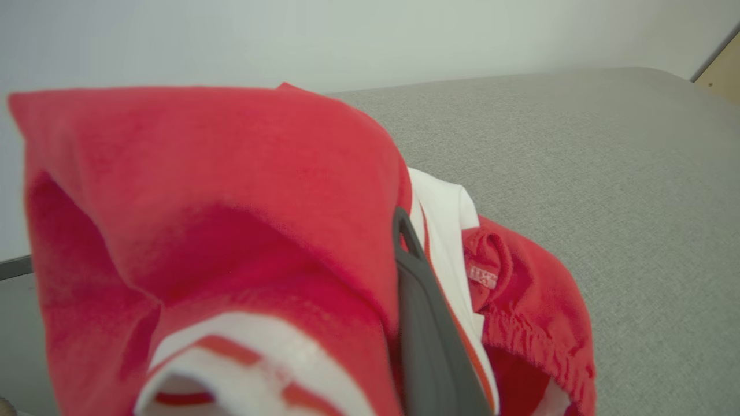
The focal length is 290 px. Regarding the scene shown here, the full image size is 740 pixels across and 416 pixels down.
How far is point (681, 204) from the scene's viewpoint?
0.855ft

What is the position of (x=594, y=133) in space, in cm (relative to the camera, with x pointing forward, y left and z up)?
(31.6, -25.1, 8.4)

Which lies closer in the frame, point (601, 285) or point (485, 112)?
point (601, 285)

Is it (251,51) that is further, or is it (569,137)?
(251,51)

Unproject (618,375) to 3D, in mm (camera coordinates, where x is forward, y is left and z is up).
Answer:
(162, -145, -98)

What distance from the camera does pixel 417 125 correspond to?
0.943ft

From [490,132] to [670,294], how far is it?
194 mm

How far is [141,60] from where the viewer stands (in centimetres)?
33.7

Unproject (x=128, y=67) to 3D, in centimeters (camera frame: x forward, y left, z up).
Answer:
(33.8, 29.6, 17.3)

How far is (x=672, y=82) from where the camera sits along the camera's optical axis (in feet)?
1.494

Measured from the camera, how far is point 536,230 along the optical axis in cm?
22.0

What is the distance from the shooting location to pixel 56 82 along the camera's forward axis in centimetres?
32.1

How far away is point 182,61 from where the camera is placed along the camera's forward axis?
0.352m

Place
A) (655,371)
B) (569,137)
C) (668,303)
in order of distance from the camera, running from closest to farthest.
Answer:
1. (655,371)
2. (668,303)
3. (569,137)

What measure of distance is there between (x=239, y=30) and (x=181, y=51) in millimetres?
76

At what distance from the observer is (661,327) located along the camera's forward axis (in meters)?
0.183

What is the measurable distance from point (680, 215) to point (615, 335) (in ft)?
0.546

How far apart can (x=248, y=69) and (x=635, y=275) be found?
46.8 centimetres

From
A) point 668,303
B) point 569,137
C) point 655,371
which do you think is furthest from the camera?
point 569,137

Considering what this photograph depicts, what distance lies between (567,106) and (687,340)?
272 mm

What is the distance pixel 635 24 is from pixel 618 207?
491 millimetres

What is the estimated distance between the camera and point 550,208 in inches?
9.26
